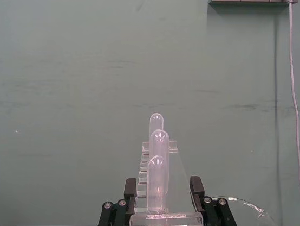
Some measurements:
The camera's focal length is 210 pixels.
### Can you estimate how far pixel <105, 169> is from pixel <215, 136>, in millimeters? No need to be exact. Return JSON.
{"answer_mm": 407}

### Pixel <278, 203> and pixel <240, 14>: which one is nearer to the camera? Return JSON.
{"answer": "pixel <240, 14>"}

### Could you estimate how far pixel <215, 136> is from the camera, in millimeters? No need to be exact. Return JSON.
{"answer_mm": 732}

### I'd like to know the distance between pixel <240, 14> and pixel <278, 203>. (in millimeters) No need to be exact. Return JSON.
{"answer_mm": 715}

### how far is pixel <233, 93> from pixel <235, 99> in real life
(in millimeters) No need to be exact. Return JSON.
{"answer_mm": 19}

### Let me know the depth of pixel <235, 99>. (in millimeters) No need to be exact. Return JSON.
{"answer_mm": 697}

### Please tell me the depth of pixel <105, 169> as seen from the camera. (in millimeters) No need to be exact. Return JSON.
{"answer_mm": 771}

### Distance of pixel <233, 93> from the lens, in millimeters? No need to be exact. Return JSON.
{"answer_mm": 694}

